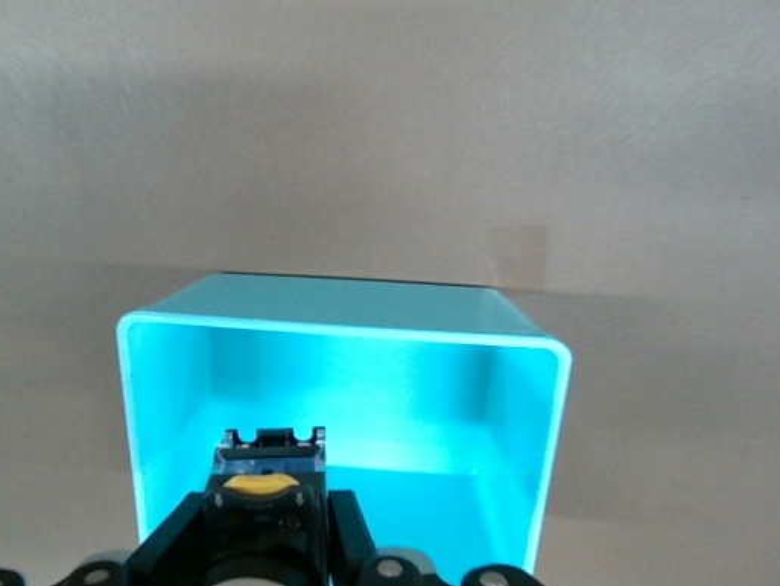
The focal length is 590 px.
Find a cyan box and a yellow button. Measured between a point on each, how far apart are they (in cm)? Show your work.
Cyan box: pixel (432, 384), depth ≈ 26.3 cm
Yellow button: pixel (274, 483), depth ≈ 13.8 cm
Offset across the image ≈ 6.4 cm
Depth offset = 26.3 - 13.8 = 12.5 cm
Straight-line distance = sqrt(offset across the image^2 + depth offset^2) = sqrt(6.4^2 + 12.5^2) = 14.0 cm
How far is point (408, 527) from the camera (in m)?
0.249
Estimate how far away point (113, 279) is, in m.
0.265
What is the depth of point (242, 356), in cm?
26.9
